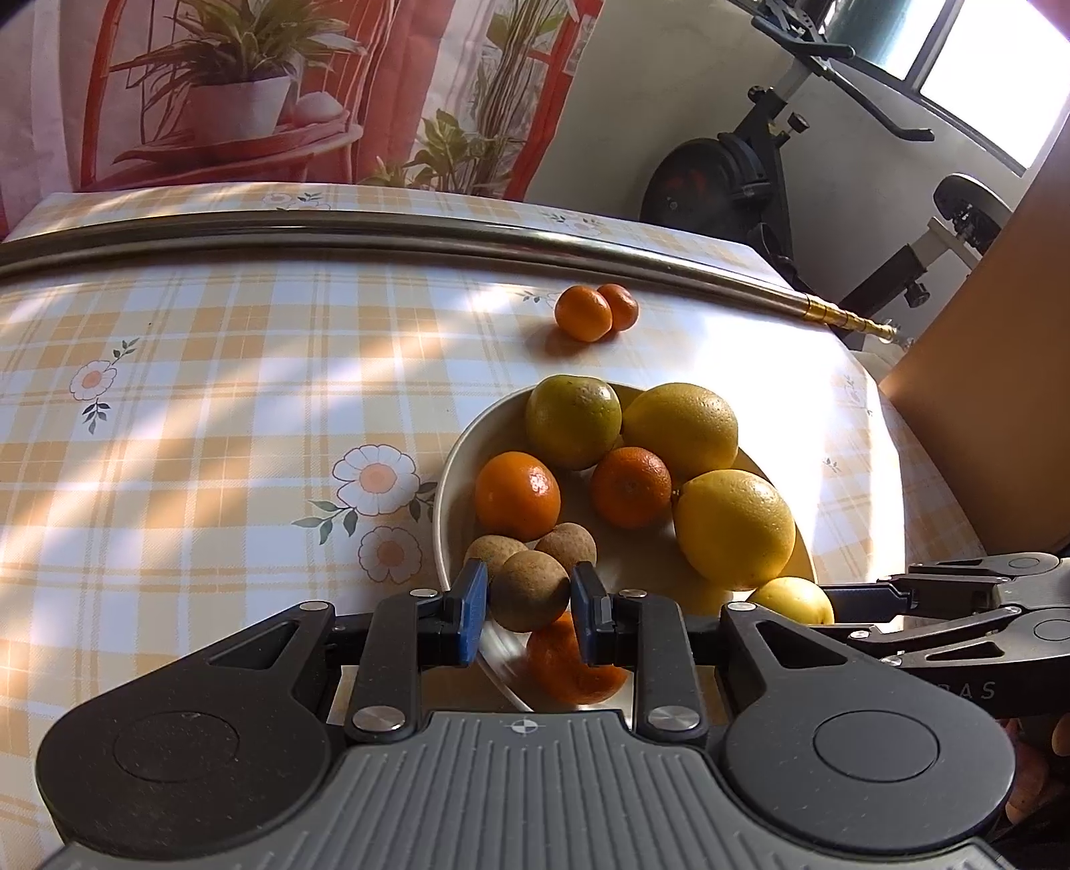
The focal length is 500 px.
gripper aperture needed for the small round brown rough-skinned fruit located at 529,590? -> ~2.2 cm
Who is nearer to the camera, the bowl or the small round brown rough-skinned fruit located at 529,590? -> the small round brown rough-skinned fruit
Please compare the long metal rod located at 206,231 and the orange located at 518,496 and say which is nearer to the camera. -> the orange
